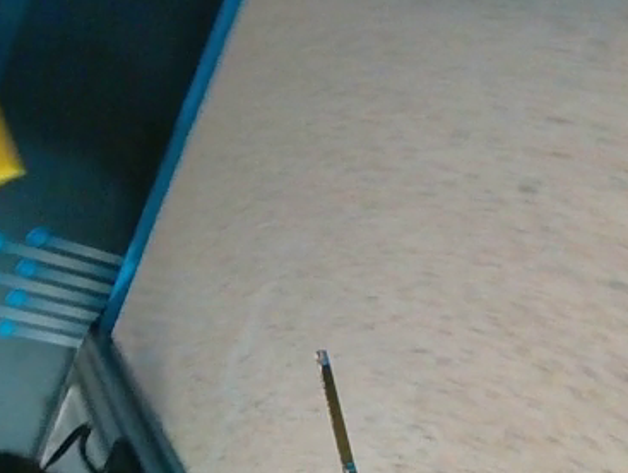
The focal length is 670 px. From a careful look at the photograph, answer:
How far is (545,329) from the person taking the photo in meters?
0.28

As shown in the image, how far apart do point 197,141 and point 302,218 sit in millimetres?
248

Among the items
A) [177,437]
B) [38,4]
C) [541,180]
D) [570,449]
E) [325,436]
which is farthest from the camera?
[38,4]

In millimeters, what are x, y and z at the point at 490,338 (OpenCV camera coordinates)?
(83, 48, 306)

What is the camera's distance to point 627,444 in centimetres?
23.6

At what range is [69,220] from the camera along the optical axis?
76.1cm

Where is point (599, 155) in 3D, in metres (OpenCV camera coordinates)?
(0.125, -0.035, 0.287)

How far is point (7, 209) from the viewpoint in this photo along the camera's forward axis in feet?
2.40

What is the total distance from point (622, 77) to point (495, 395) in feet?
0.49

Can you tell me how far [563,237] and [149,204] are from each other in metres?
0.57

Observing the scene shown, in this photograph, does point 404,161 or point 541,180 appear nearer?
point 541,180

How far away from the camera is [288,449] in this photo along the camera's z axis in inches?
16.06

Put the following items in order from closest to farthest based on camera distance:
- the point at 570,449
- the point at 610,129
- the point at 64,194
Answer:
1. the point at 570,449
2. the point at 610,129
3. the point at 64,194

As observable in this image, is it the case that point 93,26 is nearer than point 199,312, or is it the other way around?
point 199,312

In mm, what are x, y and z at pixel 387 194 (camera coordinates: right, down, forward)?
(45, -25, 403)

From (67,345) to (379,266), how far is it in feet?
1.76

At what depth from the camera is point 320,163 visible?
478 millimetres

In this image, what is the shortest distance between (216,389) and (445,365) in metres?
0.23

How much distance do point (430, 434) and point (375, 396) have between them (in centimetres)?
4.7

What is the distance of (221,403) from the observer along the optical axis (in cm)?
49.3

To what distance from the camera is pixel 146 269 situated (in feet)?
2.30

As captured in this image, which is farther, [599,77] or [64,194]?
[64,194]

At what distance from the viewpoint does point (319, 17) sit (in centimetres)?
54.7
